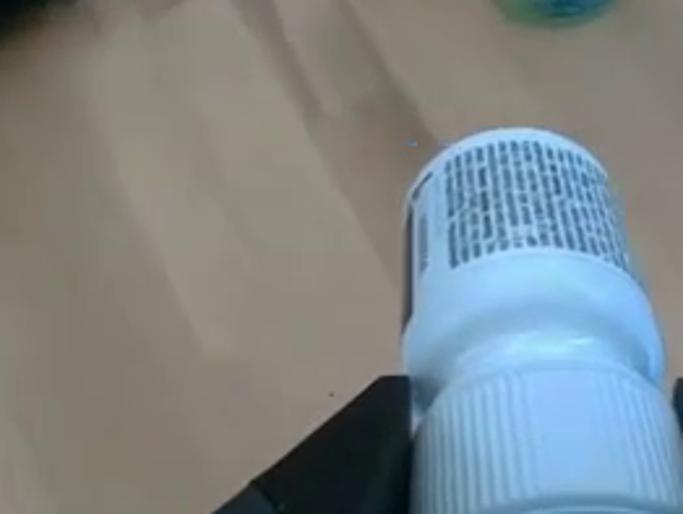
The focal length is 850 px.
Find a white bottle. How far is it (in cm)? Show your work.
Pixel: (514, 228)
Endpoints: (409, 397), (667, 389)
Span in the image = √((667 − 409)² + (397 − 389)²) = 258 px
Physical span ≈ 3.0 cm
Distance = focal length × physical span / span in the image = 850 × 3.0 / 258 = 9.9 cm
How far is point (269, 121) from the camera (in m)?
0.430
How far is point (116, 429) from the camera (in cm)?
39.6
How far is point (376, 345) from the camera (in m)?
0.390
